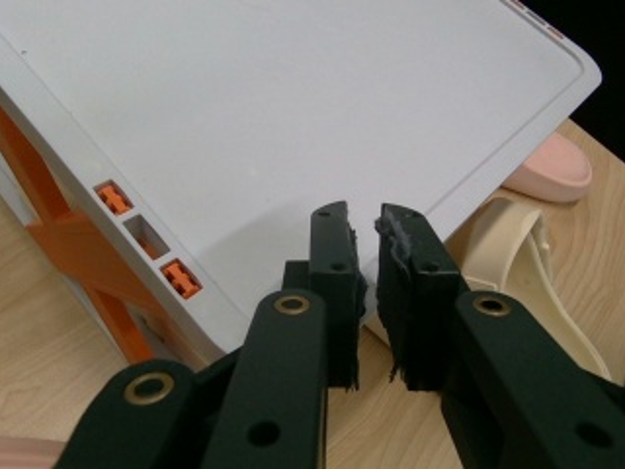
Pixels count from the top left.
[INFO] spatial distance the point at (x=456, y=32) to the rack near (x=231, y=126): 12.9 cm
[INFO] farther from camera (the point at (x=557, y=147) vs the point at (x=293, y=126)): the point at (x=557, y=147)
[INFO] camera-to-rack near (x=231, y=126) distance: 12.8 cm
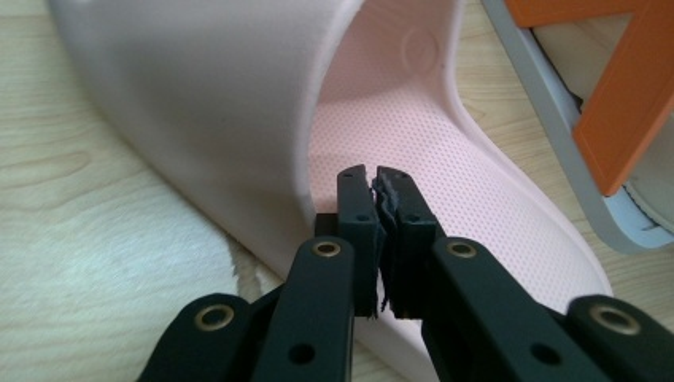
[INFO] spatial distance the point at (x=42, y=260) to the point at (x=42, y=257): 0.1 cm
[INFO] farther from camera (the point at (x=67, y=290) vs the point at (x=615, y=226)): the point at (x=615, y=226)
[INFO] camera-to-point at (x=42, y=260) distance: 10.5 cm
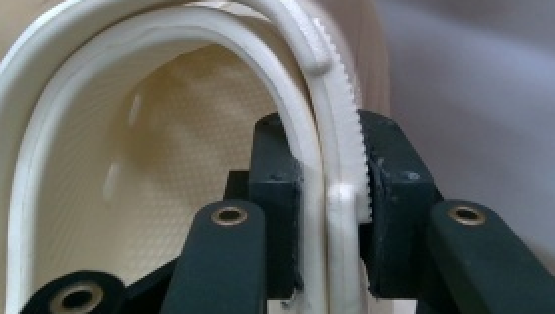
[INFO] spatial distance the cream clog near (x=166, y=116) to the point at (x=482, y=156): 14.4 cm
[INFO] farther from camera (the point at (x=307, y=181) vs the cream clog near (x=166, y=116)): the cream clog near (x=166, y=116)
[INFO] camera-to-point at (x=502, y=134) distance: 20.4 cm
